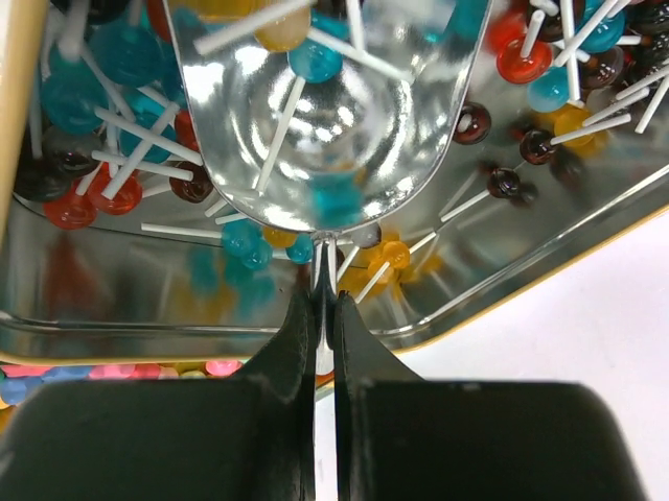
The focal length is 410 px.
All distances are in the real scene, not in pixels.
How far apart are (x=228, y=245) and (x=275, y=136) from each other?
2.97 inches

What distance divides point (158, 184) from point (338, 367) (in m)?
0.095

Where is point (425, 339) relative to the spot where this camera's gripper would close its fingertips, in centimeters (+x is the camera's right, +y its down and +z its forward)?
(4.8, 2.3, 5.5)

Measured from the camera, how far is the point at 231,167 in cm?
10.4

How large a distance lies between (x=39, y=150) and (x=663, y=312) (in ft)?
1.212

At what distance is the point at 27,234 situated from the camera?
5.12 inches

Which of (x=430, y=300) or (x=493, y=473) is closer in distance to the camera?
(x=493, y=473)

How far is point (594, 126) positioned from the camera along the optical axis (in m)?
0.154

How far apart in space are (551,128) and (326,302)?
12.0 cm

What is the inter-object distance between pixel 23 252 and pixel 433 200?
0.165 m

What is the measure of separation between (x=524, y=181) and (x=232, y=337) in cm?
14.4

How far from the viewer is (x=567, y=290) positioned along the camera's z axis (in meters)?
0.334

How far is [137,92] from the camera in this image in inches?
4.47

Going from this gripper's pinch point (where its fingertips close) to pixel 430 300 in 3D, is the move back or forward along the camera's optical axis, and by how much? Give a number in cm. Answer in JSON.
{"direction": "forward", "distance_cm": 6.0}

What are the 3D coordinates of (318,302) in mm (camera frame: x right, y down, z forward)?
(-5, 16, 129)

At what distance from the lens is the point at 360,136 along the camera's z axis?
0.345 feet

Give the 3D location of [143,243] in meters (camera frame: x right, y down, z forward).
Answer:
(-0.074, -0.003, 0.160)

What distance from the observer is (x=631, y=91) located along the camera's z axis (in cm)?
14.1

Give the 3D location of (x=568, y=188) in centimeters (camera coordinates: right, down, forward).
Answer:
(9.8, -2.6, 16.8)

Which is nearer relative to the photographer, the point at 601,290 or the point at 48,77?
the point at 48,77

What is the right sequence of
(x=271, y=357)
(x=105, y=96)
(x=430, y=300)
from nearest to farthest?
(x=271, y=357)
(x=105, y=96)
(x=430, y=300)

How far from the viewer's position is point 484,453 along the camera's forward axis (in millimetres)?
31

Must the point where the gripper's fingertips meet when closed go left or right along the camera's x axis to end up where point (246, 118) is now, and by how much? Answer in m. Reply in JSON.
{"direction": "left", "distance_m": 0.019}

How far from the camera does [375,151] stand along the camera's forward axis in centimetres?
10.7

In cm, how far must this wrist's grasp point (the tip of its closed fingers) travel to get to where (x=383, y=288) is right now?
7.7

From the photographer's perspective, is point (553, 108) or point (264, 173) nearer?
point (264, 173)

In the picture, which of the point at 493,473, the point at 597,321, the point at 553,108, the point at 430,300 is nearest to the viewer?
the point at 493,473
